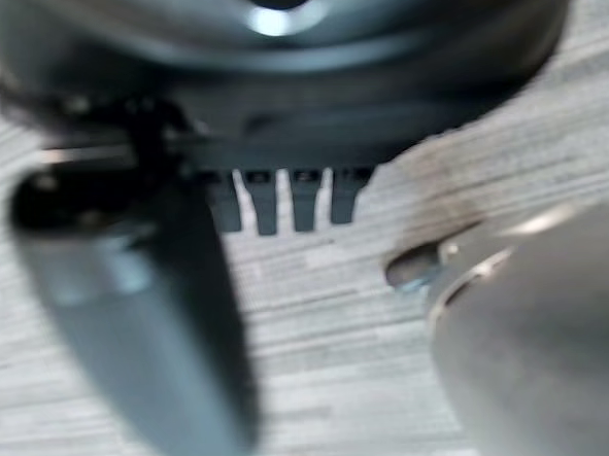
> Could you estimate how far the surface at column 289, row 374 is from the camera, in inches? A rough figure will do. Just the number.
24
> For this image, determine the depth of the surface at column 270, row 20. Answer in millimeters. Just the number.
62
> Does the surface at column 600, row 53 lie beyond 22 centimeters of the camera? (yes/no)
yes
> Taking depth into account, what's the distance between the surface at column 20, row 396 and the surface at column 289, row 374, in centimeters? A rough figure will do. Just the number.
80
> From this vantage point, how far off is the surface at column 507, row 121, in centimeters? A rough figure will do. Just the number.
50
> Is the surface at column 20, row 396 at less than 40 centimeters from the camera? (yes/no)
no
